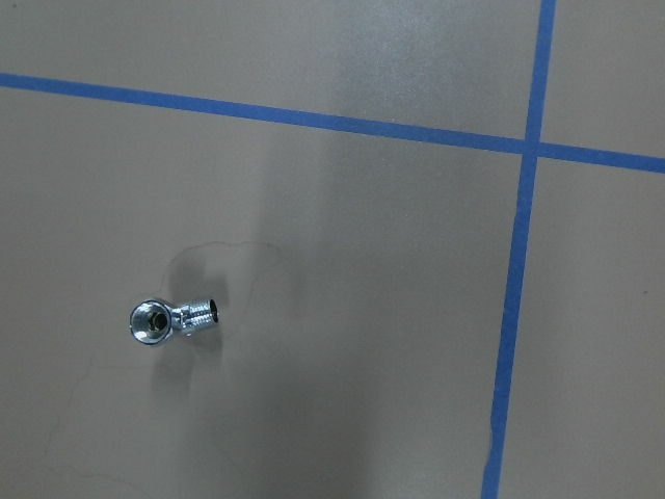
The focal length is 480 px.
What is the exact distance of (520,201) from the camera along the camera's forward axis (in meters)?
0.315

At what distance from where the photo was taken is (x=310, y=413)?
1.011 ft

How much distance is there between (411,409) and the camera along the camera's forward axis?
1.000 ft

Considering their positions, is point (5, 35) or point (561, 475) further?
point (5, 35)

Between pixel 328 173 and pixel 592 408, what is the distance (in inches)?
8.87

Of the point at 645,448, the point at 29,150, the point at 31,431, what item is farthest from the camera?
the point at 29,150

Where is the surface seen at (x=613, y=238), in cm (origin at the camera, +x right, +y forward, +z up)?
(18.2, 30.9, 0.6)

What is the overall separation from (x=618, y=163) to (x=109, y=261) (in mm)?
346

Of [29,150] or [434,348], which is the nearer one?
[434,348]

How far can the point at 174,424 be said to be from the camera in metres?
0.312

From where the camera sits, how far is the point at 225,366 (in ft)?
1.032

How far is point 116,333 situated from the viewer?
0.321 metres

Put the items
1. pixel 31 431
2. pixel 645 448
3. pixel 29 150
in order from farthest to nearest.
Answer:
pixel 29 150 → pixel 31 431 → pixel 645 448

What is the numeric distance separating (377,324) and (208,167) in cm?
15.7

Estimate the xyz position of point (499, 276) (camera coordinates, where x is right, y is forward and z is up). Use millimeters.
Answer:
(108, 311, -18)

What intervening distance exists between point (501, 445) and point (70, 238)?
31.6cm

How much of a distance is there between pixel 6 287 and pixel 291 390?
0.209 metres

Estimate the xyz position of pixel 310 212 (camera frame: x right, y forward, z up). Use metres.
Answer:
(-0.015, 0.323, 0.024)

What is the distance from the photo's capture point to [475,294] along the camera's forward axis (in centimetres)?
31.1

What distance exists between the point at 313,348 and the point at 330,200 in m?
0.099

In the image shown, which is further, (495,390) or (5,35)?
(5,35)

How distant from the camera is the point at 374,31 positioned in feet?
1.096

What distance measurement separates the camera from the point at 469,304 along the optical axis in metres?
0.310
